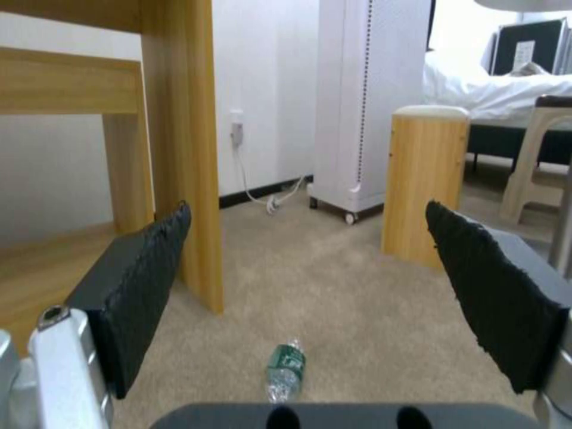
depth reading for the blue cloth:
Not found.
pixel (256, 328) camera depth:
0.73 m.
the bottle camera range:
0.56 m.
